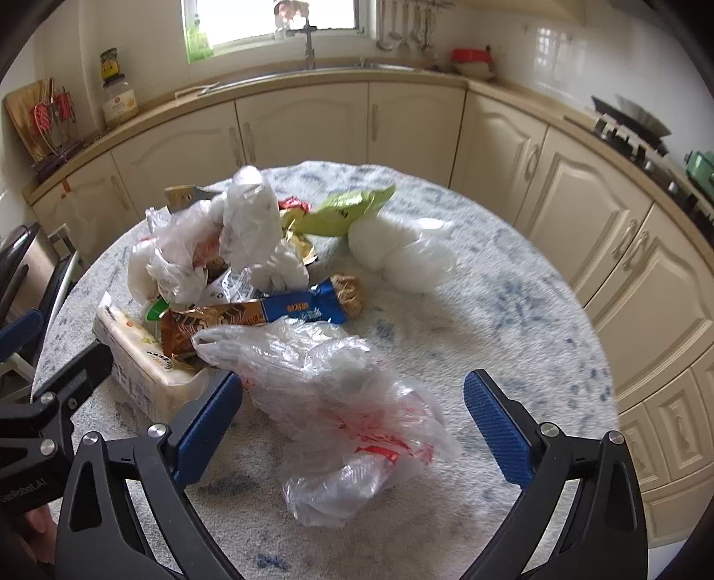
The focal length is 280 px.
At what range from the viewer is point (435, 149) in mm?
958

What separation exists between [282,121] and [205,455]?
2.848 ft

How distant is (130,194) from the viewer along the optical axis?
643mm

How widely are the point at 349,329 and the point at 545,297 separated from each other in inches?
6.56

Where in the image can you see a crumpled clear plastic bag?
(339, 401)

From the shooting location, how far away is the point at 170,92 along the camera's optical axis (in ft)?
2.502

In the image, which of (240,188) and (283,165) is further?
(283,165)

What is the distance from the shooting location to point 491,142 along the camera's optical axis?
798 millimetres

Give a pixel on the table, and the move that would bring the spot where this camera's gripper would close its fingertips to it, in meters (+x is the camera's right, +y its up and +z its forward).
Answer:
(513, 312), offset (0.122, 0.022, 0.052)

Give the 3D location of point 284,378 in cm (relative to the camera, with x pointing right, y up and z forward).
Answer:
(-2.4, -3.1, 9.6)

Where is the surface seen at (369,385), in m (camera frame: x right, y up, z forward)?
(0.007, -0.033, 0.094)

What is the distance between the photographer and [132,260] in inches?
6.28

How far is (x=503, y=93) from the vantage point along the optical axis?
633mm

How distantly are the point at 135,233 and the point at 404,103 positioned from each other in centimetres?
89.2

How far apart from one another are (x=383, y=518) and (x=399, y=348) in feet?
0.335

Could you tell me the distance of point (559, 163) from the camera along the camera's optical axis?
57.5cm

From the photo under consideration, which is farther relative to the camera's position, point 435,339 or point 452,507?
point 435,339

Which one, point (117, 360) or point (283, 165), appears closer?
point (117, 360)

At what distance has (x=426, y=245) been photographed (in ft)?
0.567
